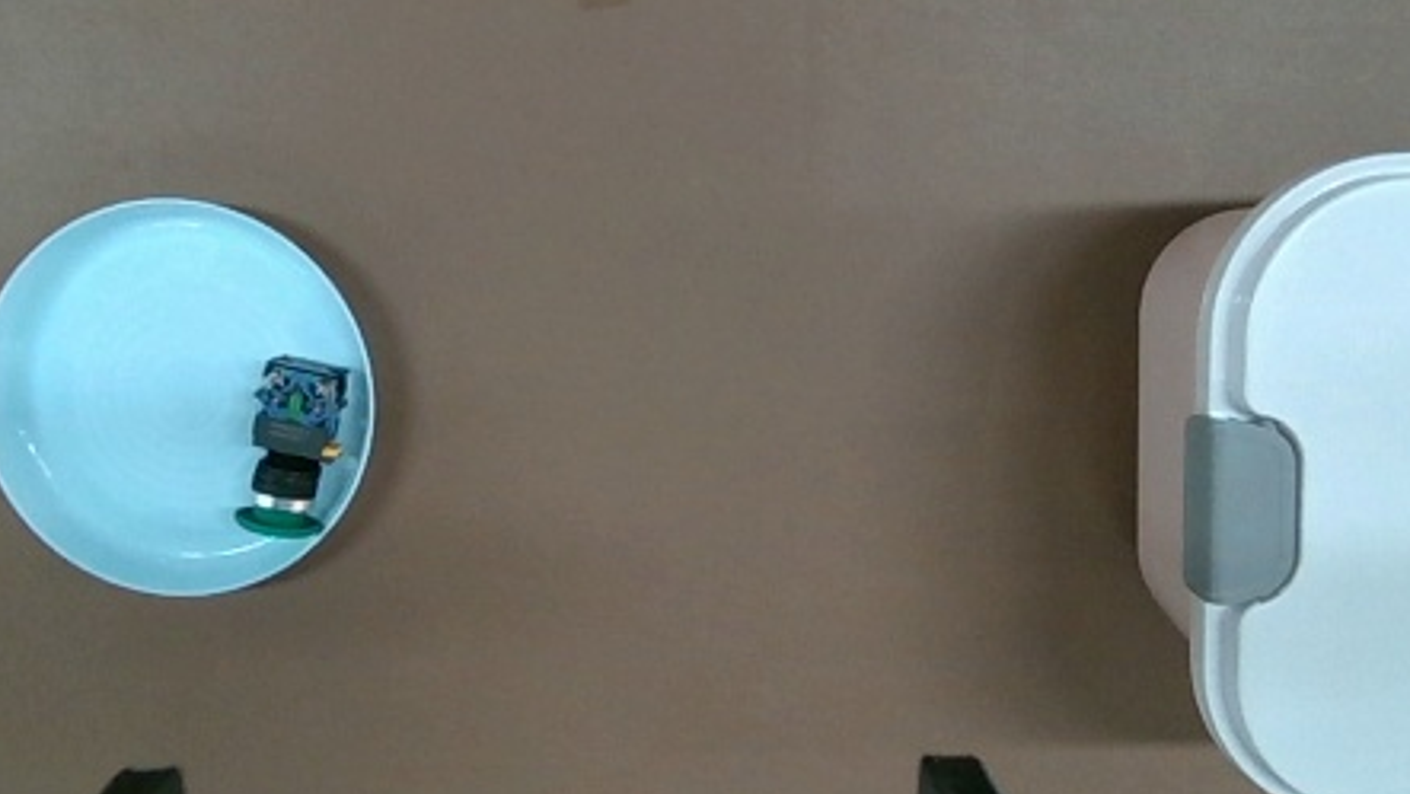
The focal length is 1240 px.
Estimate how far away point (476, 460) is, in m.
0.582
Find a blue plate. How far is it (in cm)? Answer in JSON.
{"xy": [135, 326], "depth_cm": 57.8}
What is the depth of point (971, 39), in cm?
55.5
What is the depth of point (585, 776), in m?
0.597
